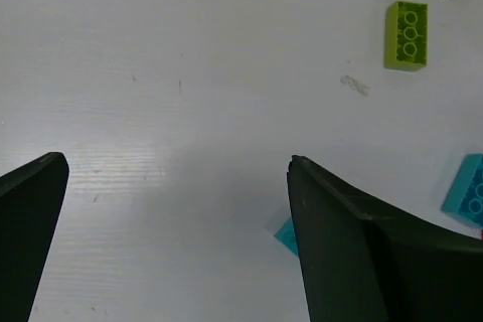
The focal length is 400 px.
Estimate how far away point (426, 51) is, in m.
0.376
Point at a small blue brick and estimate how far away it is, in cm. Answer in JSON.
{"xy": [481, 180], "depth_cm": 36.3}
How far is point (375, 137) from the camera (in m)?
0.386
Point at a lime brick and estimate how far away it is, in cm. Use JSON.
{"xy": [407, 17], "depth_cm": 39.1}
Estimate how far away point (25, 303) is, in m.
0.117
